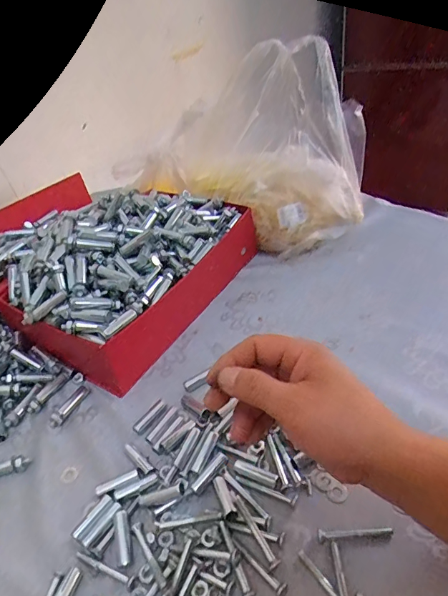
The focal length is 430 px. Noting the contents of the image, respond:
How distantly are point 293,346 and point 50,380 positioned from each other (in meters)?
0.307

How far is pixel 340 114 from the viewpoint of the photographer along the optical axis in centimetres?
57.5

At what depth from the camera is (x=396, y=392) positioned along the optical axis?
1.388ft

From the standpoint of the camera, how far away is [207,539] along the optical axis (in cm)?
33.3

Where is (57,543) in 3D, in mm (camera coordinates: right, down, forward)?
(-136, 201, 348)

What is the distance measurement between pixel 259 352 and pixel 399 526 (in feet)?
0.575

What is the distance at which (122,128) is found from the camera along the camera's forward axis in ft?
3.080

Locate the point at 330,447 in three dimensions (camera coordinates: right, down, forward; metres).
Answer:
(0.069, 0.096, 0.274)

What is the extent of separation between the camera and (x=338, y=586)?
297 mm

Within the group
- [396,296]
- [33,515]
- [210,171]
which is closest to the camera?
[33,515]

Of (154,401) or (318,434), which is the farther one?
(154,401)

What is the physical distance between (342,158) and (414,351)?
28.2 cm

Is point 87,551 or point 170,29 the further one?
point 170,29

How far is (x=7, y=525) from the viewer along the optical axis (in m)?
0.367

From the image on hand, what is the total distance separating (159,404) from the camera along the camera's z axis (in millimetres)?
438

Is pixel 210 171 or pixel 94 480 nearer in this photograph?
pixel 94 480

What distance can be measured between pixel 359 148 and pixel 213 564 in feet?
1.727

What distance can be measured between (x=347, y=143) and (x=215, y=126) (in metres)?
0.202

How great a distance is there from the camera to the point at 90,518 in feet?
1.160

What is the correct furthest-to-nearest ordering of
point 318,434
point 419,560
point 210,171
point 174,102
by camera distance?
point 174,102 > point 210,171 > point 419,560 > point 318,434

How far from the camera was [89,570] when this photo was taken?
32.7cm

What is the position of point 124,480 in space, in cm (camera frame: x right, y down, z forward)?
(-8.8, 16.2, 37.6)
